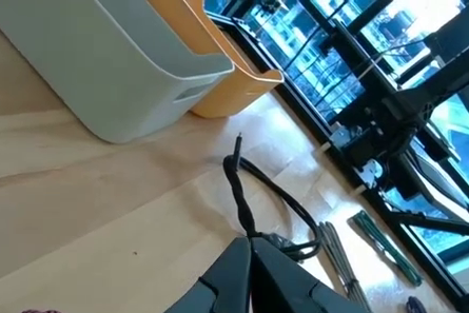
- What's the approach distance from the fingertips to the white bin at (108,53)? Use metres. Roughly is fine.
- ~0.14 m.
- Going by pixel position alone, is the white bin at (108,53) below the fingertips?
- No.
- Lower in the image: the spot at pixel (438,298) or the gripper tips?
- The spot at pixel (438,298).
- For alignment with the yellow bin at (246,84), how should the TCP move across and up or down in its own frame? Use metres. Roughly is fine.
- 0.02 m to the right, 0.04 m up.
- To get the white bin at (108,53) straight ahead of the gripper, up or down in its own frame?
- Up.
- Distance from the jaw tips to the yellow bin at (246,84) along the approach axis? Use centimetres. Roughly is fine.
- ~28 cm.
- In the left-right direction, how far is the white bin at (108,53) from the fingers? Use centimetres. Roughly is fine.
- 8 cm to the left.
